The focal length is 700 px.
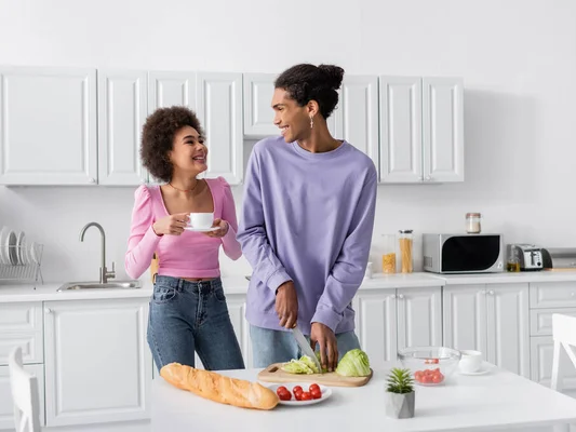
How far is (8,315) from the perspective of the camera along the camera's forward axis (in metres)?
3.34

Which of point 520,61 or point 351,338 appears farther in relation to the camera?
point 520,61

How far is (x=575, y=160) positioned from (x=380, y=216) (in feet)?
4.62

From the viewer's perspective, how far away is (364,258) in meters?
1.95

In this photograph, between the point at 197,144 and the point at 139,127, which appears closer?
the point at 197,144

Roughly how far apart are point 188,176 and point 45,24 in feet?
7.12

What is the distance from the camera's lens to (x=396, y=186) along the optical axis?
4330 millimetres

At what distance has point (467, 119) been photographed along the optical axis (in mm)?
4423

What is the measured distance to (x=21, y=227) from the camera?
3916mm

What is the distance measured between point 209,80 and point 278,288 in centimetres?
215

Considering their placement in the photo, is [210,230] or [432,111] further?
[432,111]

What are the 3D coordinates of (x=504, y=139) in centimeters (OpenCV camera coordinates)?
(139, -49, 449)

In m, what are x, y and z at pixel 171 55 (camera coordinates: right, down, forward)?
(-0.68, -0.94, 4.09)

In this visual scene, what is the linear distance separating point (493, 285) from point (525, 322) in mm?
284

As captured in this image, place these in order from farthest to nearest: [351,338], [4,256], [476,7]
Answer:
[476,7]
[4,256]
[351,338]

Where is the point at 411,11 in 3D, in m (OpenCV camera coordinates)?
(0.77, -1.28, 4.37)

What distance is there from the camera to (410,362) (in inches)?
68.4

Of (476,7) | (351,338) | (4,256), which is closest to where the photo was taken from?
(351,338)

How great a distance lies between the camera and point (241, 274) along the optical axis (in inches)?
163

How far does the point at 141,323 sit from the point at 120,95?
1198 mm

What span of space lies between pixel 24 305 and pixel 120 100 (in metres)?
1.15

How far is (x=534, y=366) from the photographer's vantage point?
12.9 ft

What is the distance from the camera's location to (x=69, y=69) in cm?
361
